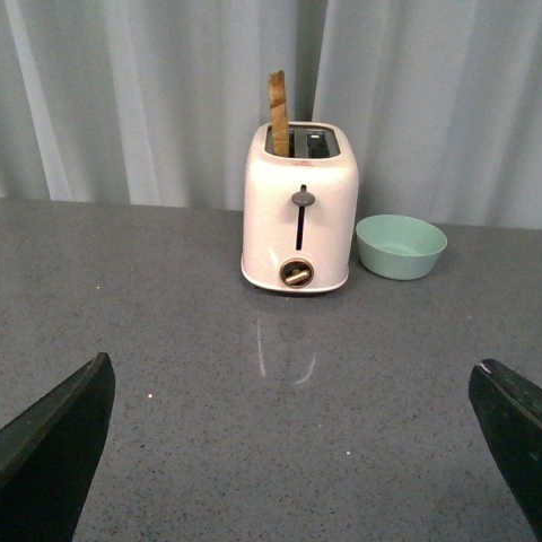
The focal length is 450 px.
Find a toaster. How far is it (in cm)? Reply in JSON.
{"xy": [299, 197], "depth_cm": 45.7}
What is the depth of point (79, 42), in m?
0.674
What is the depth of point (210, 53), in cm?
66.0
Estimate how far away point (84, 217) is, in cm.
76.0
